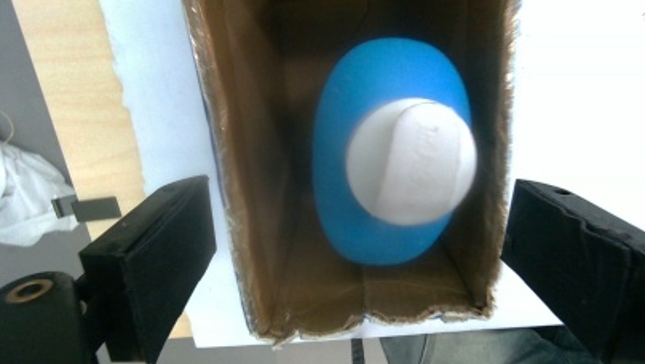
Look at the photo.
<question>Point to the box, then give the depth in inches. If it isn't there, say "can't see it".</question>
<answer>column 249, row 230, 5.2 inches</answer>
